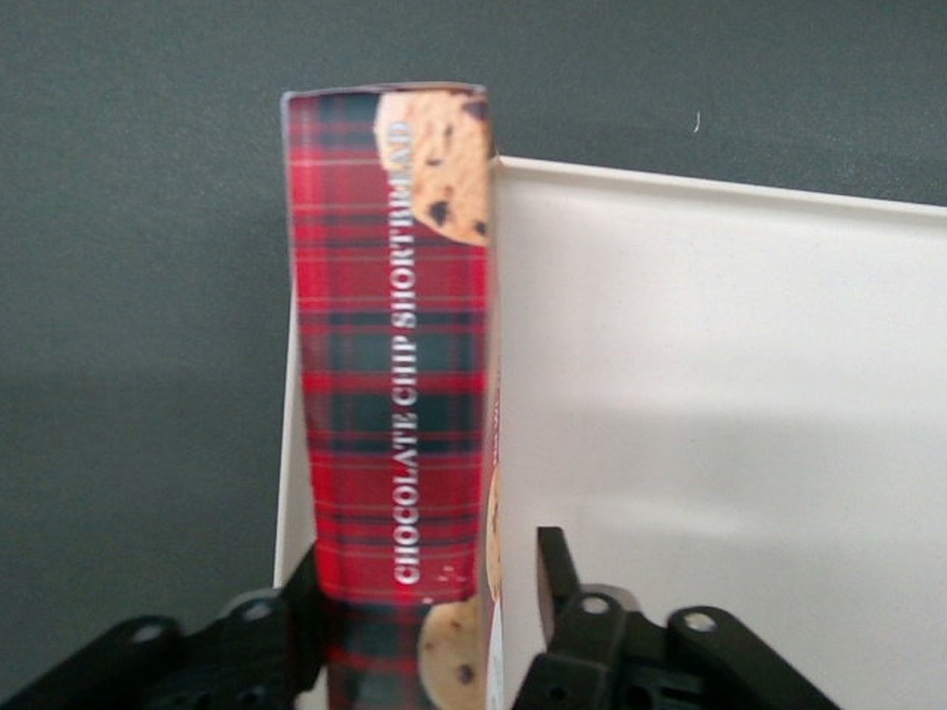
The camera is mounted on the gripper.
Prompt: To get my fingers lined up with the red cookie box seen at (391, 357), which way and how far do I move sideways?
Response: 0.4 cm left

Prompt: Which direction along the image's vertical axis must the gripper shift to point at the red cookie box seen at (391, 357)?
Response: up

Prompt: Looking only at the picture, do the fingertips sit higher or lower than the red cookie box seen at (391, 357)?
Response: lower

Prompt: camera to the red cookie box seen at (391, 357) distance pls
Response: 10.4 cm

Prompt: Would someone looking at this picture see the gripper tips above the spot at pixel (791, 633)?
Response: yes

